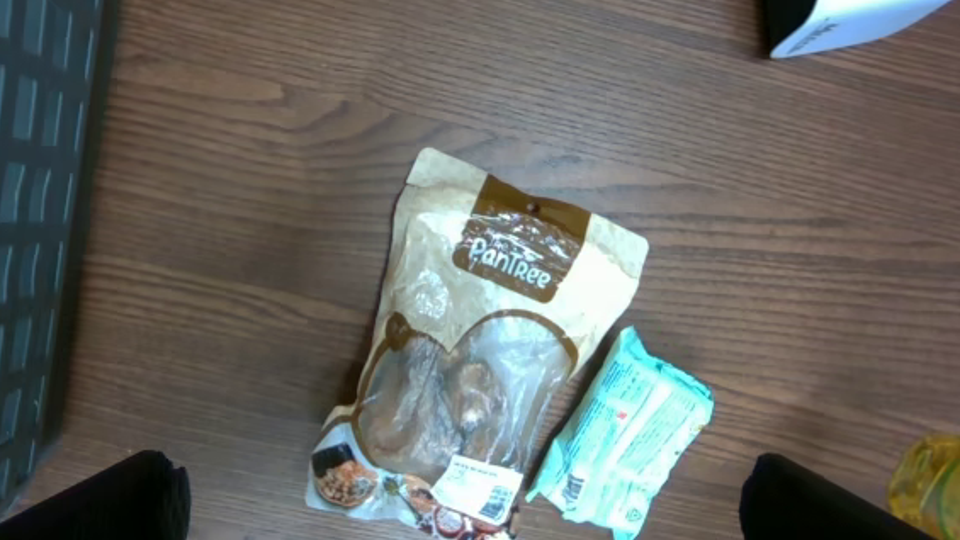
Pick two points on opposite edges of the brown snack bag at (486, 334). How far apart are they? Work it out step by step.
True size ≈ 21.5 cm
Endpoints: (420, 529), (533, 197)
Size in pixels = √((533 − 420)² + (529 − 197)²) = 351 px
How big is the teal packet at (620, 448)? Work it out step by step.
True size ≈ 11.6 cm
Endpoints: (576, 520), (672, 365)
Size in pixels = √((672 − 576)² + (520 − 365)²) = 182 px
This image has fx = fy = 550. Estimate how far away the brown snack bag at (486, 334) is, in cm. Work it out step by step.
Distance = focal length × true size ÷ size in pixels = 550 × 21.5 ÷ 351 = 33.7 cm
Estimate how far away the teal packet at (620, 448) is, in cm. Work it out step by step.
Distance = focal length × true size ÷ size in pixels = 550 × 11.6 ÷ 182 = 35.1 cm
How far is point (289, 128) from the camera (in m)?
0.335
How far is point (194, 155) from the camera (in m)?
0.332
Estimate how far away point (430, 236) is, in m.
0.327
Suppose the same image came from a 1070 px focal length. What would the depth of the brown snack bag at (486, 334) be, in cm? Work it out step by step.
Distance = focal length × true size ÷ size in pixels = 1070 × 21.5 ÷ 351 = 65.5 cm
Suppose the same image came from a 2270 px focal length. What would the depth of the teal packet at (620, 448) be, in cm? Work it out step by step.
Distance = focal length × true size ÷ size in pixels = 2270 × 11.6 ÷ 182 = 144.7 cm
